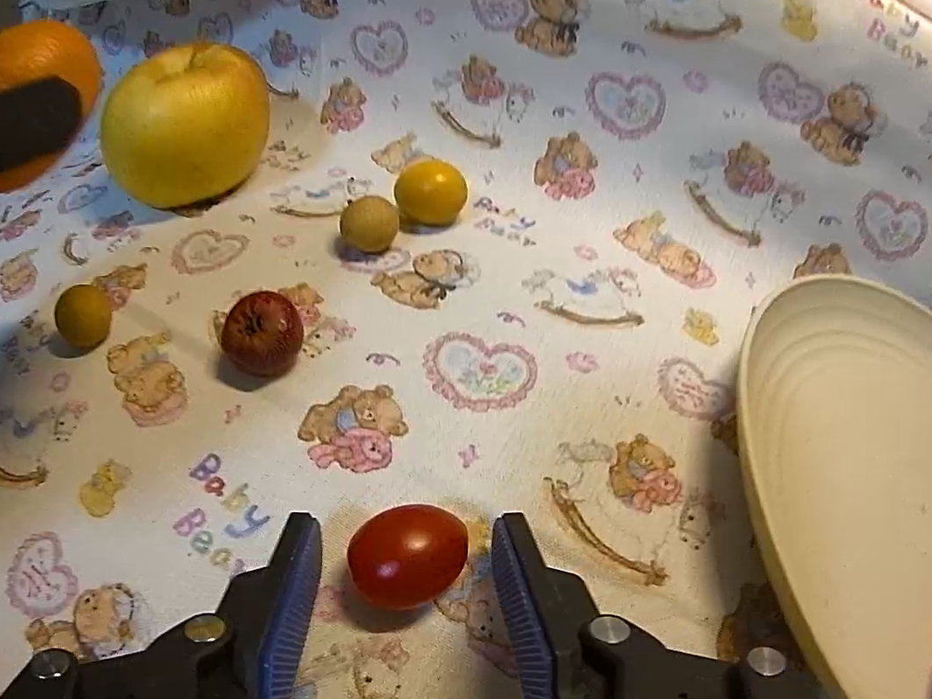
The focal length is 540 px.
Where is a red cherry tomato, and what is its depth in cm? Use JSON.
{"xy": [407, 556], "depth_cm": 11.0}
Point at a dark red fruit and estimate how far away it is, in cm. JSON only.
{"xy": [261, 333], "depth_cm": 15.6}
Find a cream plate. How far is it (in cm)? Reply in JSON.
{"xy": [844, 412], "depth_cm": 14.5}
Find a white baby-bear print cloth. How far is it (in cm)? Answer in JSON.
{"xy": [582, 150], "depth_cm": 22.0}
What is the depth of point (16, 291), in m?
0.208
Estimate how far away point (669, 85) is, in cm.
17.7
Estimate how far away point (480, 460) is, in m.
0.147
